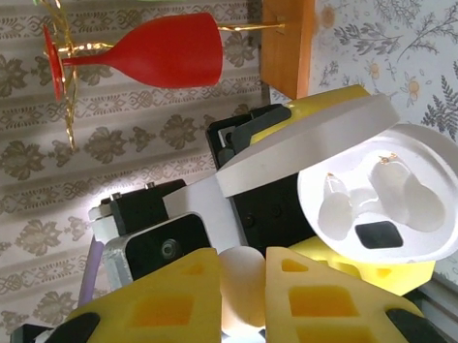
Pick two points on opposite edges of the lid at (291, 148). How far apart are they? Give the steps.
Real size ~ 5.1 cm
Edge pixels: (218, 181), (390, 104)
Size in the image = sqrt((390 - 218)**2 + (181 - 104)**2) = 188 px
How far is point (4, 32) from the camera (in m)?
0.59
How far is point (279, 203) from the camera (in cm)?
18.8
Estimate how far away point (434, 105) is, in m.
0.36
